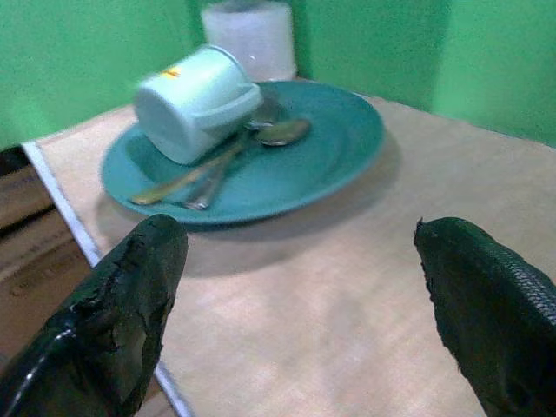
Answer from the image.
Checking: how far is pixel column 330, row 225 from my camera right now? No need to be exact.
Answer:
23 cm.
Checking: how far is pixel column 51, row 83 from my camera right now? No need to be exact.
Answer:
39 cm.
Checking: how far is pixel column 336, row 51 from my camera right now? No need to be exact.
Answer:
40 cm.
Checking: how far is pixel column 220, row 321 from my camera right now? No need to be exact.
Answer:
18 cm.
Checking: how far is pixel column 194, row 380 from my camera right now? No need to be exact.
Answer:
16 cm.
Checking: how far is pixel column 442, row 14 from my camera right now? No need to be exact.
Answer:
29 cm.
